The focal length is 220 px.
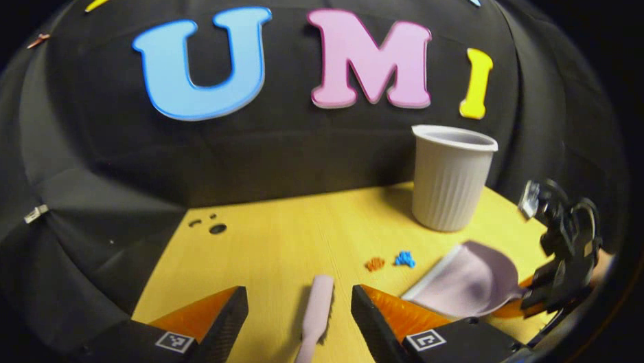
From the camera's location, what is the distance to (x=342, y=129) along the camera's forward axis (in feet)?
1.871

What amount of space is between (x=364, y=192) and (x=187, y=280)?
0.616 meters

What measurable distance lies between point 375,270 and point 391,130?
0.424m

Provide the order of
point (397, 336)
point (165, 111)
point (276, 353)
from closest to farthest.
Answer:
point (397, 336), point (276, 353), point (165, 111)

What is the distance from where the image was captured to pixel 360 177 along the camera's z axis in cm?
67.5

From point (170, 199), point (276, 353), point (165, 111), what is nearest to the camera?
point (276, 353)

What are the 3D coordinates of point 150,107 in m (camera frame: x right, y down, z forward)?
(-0.403, -0.212, 0.380)

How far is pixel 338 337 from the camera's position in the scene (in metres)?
0.281

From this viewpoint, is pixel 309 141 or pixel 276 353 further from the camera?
pixel 309 141

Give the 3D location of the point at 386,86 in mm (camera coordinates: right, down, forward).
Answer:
(179, -283, 519)

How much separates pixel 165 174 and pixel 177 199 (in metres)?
0.105

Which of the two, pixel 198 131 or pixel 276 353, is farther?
pixel 198 131

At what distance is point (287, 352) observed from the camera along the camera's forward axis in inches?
9.88

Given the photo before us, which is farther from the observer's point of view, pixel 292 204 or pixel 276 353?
pixel 292 204

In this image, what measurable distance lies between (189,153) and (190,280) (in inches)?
14.44

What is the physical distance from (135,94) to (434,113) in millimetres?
818

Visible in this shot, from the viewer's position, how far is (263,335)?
0.929 ft

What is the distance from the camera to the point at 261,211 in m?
0.659

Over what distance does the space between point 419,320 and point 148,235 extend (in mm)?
772

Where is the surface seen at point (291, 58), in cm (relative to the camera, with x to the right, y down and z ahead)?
(-5.9, -32.3, 42.8)

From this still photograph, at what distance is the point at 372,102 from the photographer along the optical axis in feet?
1.748

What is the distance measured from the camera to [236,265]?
1.474ft

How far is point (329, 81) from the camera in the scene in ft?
1.556
